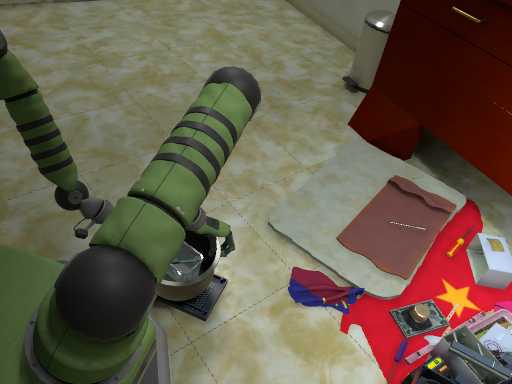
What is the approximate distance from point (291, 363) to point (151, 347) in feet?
1.907

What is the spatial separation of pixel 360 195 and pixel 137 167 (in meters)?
0.891

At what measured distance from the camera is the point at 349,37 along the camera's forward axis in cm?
270.3

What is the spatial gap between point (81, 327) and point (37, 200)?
1.153 metres

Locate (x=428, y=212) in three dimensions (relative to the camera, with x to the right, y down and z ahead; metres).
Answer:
(0.673, 0.080, 1.662)

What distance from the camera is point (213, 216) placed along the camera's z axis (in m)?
1.539

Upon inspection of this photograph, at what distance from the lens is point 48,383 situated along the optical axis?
0.594m

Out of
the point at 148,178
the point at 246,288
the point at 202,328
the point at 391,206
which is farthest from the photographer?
the point at 391,206

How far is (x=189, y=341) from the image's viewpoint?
1188 mm

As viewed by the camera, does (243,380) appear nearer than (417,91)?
Yes

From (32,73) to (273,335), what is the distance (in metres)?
1.739

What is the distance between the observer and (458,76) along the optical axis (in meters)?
1.569

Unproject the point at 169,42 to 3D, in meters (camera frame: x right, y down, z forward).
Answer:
(-0.506, -0.875, 2.495)

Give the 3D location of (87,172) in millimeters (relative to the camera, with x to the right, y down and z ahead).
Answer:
(-644, -74, 1628)

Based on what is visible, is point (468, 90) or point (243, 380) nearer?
point (243, 380)

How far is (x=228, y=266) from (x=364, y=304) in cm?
44.8

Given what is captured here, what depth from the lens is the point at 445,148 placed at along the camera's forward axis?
2.030m

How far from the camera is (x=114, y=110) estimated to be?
6.366 feet

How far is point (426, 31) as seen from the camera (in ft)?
5.390

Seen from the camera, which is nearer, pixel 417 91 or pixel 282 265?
pixel 282 265

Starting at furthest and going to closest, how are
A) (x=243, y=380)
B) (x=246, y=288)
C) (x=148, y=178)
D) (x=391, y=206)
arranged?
(x=391, y=206) > (x=246, y=288) > (x=243, y=380) > (x=148, y=178)

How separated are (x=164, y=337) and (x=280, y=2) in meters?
2.868

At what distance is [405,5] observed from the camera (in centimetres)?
170.0
